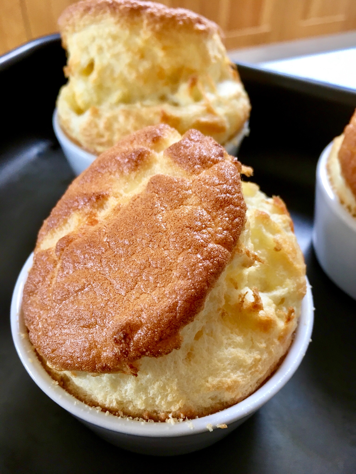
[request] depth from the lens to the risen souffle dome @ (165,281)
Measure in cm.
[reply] 18.9 cm.
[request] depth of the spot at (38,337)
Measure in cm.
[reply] 20.3 cm.
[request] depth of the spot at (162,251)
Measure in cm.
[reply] 19.5 cm.
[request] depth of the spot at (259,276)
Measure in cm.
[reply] 21.5 cm.
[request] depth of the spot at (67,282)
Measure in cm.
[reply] 20.5 cm.
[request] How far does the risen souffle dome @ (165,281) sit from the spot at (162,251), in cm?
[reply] 1.0 cm.
